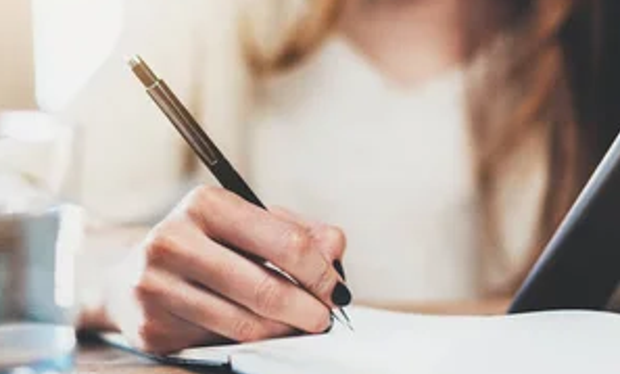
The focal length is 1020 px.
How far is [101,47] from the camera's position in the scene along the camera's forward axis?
2169 millimetres

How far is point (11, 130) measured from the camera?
390 mm

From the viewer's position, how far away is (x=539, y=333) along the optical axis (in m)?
0.45

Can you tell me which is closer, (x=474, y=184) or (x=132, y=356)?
(x=132, y=356)

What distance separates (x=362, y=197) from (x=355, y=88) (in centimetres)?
14

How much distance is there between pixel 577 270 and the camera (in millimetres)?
570

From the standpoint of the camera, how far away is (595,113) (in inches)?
48.7

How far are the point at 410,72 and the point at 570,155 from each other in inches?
8.9

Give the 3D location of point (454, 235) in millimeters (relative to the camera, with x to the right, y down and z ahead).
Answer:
(174, 58, 1223)

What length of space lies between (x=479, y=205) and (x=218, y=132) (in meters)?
0.34

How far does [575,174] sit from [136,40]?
564 millimetres

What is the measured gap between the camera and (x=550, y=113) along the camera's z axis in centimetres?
125

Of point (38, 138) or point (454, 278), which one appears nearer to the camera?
point (38, 138)

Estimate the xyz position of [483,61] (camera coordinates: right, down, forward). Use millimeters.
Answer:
(218, -158, 1277)

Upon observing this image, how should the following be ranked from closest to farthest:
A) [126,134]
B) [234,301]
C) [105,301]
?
1. [234,301]
2. [105,301]
3. [126,134]

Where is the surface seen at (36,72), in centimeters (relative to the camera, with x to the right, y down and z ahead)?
(-50, -21, 194)

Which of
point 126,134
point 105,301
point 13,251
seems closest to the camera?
point 13,251

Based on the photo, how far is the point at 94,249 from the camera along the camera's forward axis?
0.78m

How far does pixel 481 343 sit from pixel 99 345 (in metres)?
0.27

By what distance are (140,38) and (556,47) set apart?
518 mm

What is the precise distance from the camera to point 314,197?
1.26 meters

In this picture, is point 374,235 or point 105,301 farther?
point 374,235

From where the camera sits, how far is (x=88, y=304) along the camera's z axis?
25.9 inches
